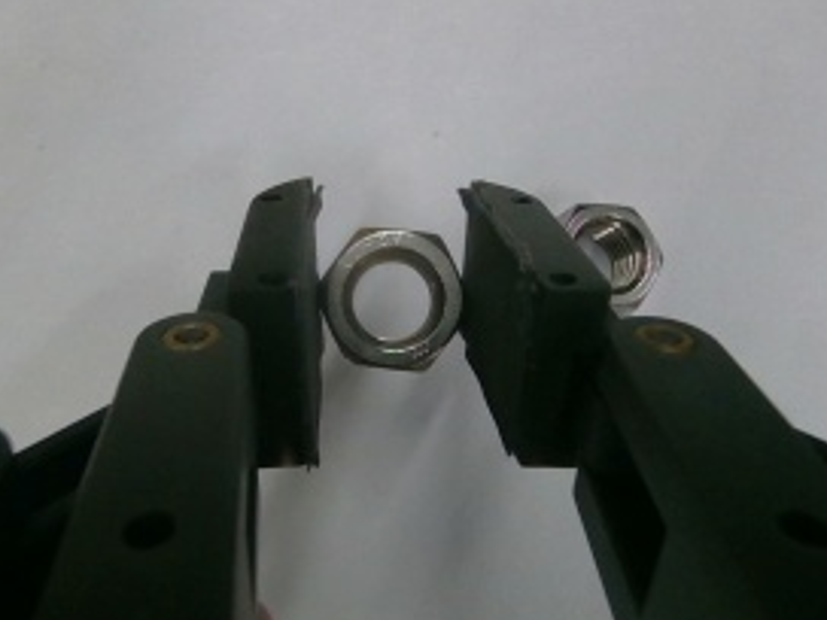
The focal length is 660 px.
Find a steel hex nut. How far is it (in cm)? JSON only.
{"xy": [335, 302], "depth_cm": 9.4}
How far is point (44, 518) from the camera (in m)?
0.07
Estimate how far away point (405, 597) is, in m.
0.12
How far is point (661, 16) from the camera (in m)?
0.15
